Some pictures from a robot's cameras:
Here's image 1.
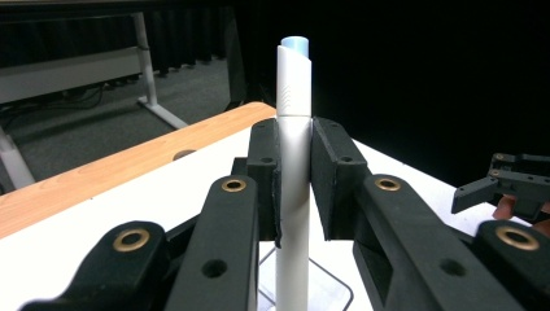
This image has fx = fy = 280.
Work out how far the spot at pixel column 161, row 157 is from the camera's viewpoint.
46 cm
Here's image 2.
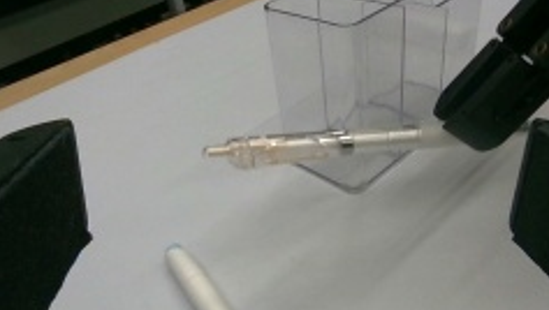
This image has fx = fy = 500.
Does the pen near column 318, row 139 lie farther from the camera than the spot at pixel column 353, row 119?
No
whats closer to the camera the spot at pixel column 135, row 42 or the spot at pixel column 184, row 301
The spot at pixel column 184, row 301
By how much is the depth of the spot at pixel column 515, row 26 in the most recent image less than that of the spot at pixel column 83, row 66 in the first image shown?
128 cm
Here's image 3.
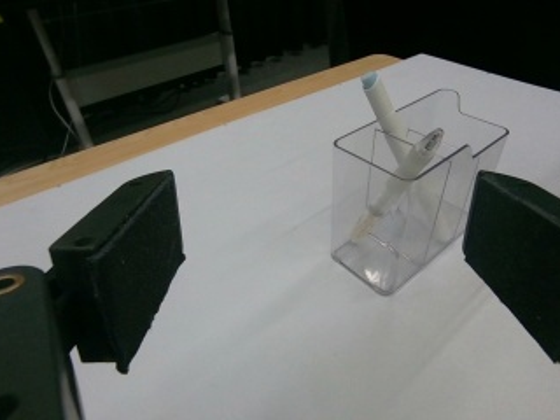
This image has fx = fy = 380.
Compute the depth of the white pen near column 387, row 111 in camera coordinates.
25 cm
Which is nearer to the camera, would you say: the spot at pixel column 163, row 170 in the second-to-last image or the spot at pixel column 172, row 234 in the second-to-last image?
The spot at pixel column 172, row 234 in the second-to-last image
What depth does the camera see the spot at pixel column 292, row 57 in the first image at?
10 cm
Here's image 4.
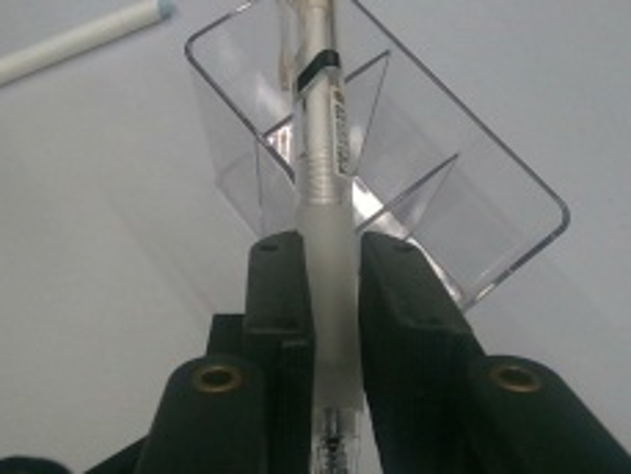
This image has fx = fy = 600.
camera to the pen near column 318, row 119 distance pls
10 cm
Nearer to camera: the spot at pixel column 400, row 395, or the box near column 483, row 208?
The spot at pixel column 400, row 395
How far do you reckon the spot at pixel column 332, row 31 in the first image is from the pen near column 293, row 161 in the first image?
92 cm
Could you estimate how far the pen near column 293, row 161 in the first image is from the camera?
10 cm
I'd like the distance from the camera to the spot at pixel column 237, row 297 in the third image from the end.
24 cm
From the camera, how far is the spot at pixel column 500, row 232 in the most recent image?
22 cm
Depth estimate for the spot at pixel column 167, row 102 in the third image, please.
231 cm
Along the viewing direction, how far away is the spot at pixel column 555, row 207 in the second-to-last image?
8 cm
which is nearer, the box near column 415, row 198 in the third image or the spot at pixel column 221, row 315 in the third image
The box near column 415, row 198 in the third image
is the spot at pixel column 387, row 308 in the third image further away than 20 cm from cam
Yes
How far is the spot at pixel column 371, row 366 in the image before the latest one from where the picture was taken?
23 cm
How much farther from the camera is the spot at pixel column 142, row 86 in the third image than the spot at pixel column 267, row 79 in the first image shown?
53 cm
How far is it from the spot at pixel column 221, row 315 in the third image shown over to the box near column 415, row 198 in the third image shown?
15 cm
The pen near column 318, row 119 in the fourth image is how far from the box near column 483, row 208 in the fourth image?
14 cm
